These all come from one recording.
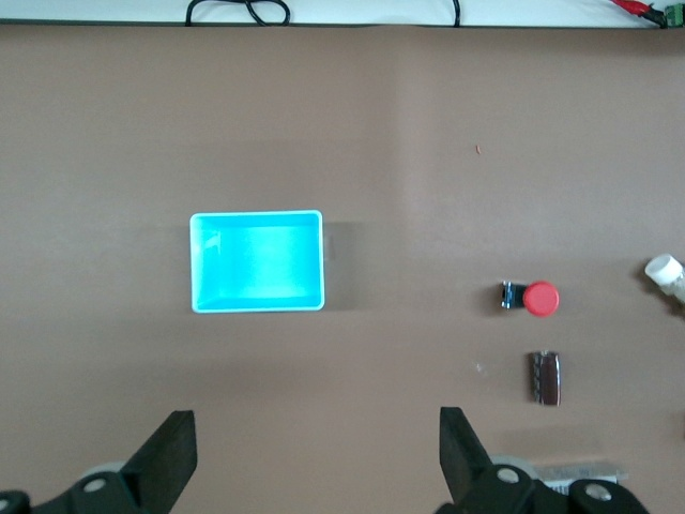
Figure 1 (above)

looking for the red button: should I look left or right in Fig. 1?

Right.

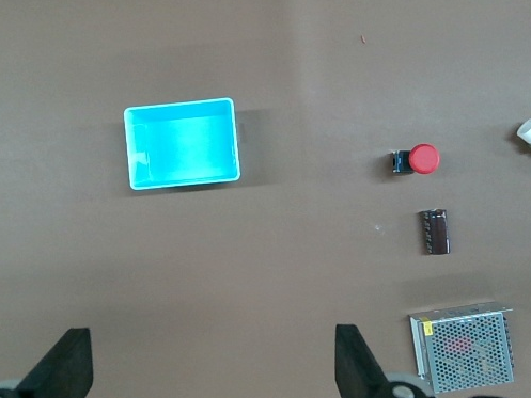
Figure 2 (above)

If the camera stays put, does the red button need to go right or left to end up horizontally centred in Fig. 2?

Left.

